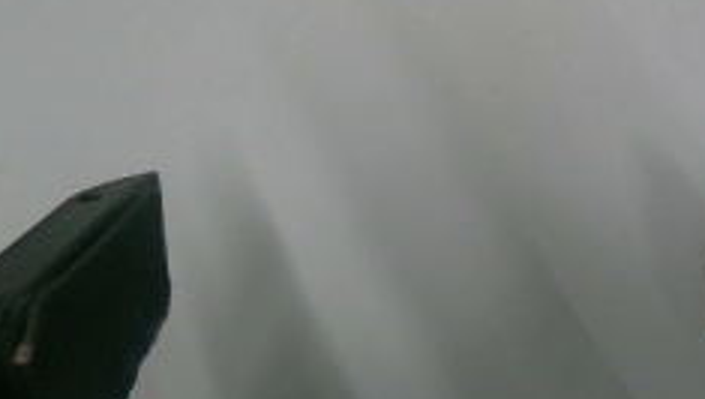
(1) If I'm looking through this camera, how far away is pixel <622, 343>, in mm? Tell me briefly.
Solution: About 124 millimeters.
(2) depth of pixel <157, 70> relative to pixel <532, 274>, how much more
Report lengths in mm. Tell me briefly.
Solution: 20 millimeters.
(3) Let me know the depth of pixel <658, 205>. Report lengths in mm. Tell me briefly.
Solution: Close to 133 millimeters.
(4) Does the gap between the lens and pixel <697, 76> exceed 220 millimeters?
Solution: No
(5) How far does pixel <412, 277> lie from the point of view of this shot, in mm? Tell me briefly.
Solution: Estimated at 130 millimeters.
